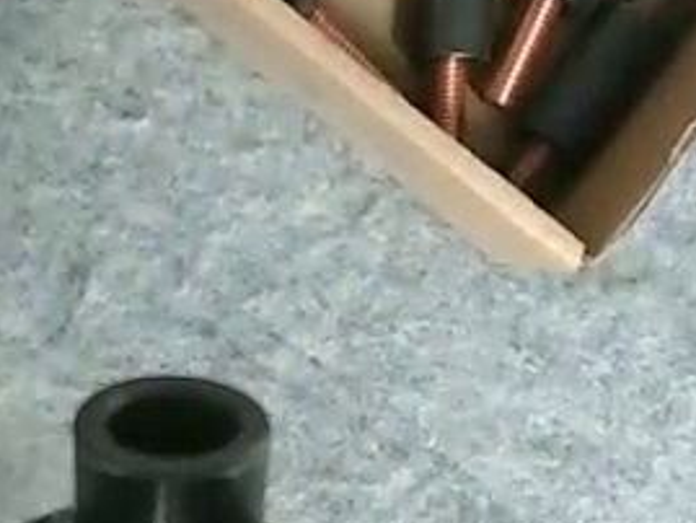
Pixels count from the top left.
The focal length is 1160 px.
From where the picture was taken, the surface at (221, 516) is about 112mm away.
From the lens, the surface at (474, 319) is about 275mm away.
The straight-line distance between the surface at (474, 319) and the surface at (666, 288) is 46mm.
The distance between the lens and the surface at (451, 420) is 275mm.
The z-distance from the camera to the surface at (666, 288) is 282mm.
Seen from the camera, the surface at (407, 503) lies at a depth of 274mm.
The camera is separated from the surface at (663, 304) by 282mm.
